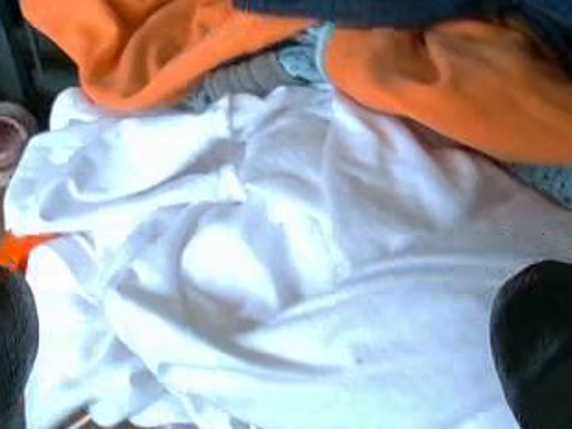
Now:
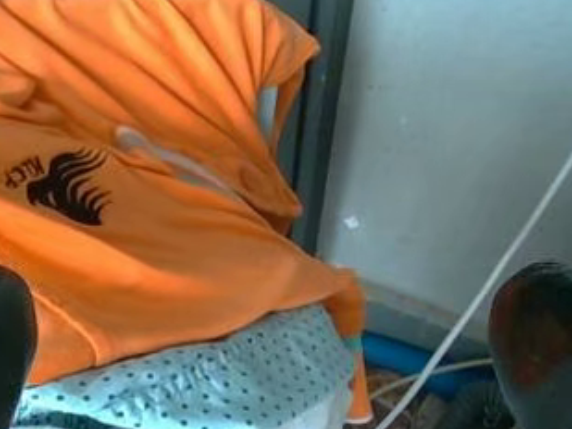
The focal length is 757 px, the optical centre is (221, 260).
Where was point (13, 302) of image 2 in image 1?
on the gripper
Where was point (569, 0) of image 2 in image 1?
out of view
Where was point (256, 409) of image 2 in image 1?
out of view
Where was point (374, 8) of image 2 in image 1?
out of view
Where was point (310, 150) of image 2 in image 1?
hidden
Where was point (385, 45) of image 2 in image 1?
out of view
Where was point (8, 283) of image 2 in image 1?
on the gripper
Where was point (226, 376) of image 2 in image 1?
out of view
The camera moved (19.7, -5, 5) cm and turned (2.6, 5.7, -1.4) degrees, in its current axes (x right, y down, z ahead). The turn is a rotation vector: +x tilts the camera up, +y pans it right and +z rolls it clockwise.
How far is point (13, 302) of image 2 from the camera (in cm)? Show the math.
Same point in image 1: it moves with the camera, so can't triangulate
Depth by eye ≈ 10.1 cm
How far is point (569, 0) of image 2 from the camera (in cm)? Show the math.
Same point in image 1: out of view, so can't triangulate
Depth by eye ≈ 70.5 cm
